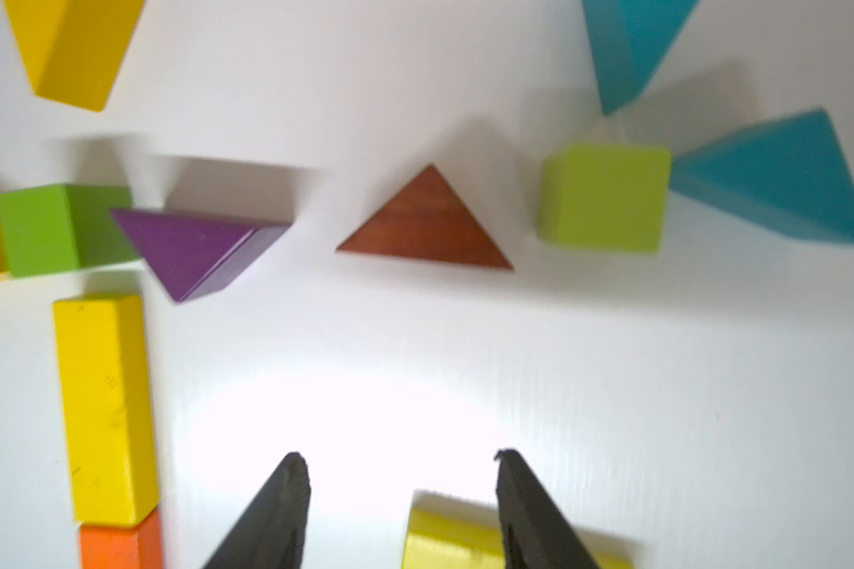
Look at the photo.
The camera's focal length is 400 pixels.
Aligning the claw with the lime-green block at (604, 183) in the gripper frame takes 6 centimeters to the right and 5 centimeters up.
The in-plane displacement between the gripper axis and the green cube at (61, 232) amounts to 13 centimeters to the left and 3 centimeters up.
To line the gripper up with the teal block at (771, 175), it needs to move 12 centimeters to the right.
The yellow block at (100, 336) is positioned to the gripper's left.
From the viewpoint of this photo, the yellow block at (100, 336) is 17 centimeters away.
